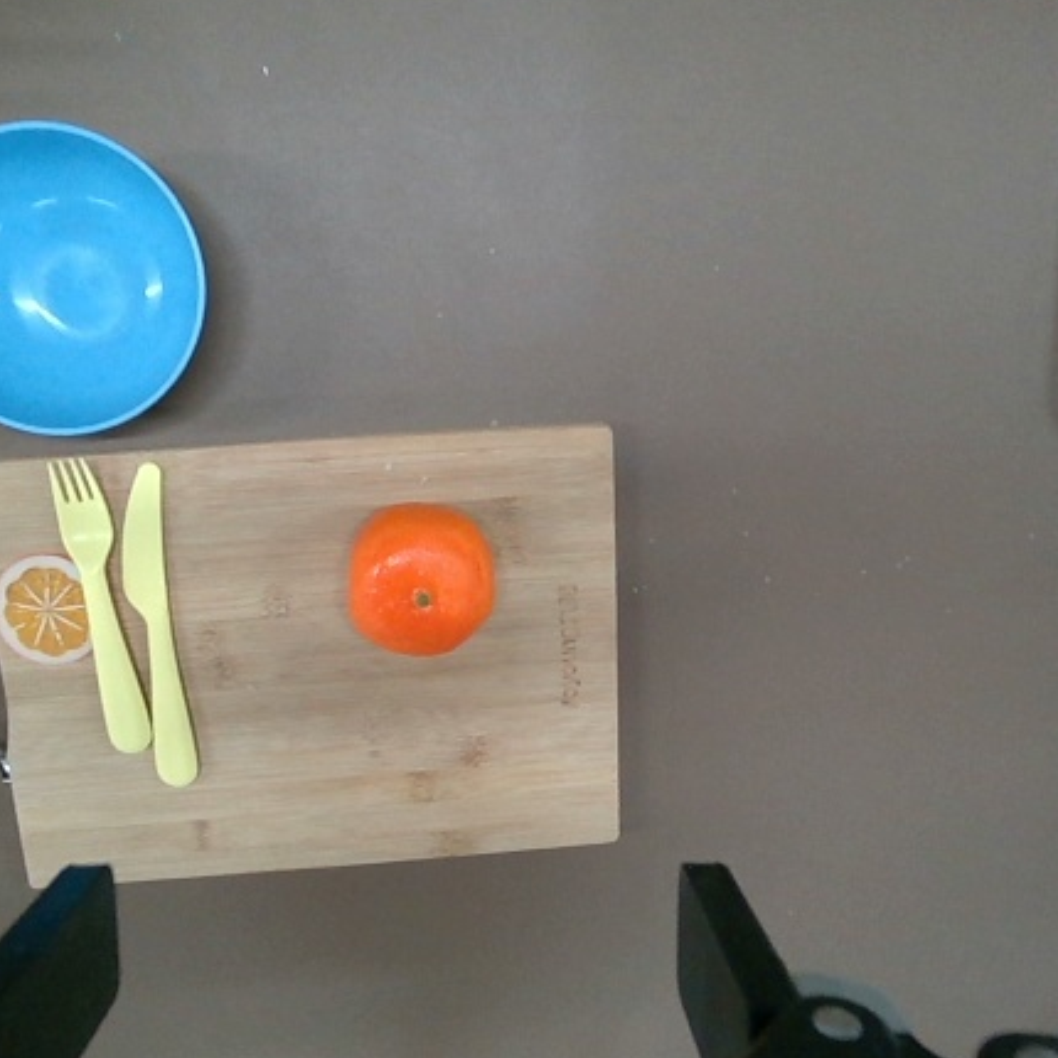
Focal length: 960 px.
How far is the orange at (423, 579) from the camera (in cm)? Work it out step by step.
Real span ≈ 7.1 cm
Edge pixels: (423, 505), (423, 653)
Span in pixels = 653 - 505 = 148 px
Depth = focal length · real span / span in pixels = 960 · 7.1 / 148 = 46.1 cm
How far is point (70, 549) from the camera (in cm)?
47.6
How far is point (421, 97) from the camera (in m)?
0.461
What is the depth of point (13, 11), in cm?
43.9
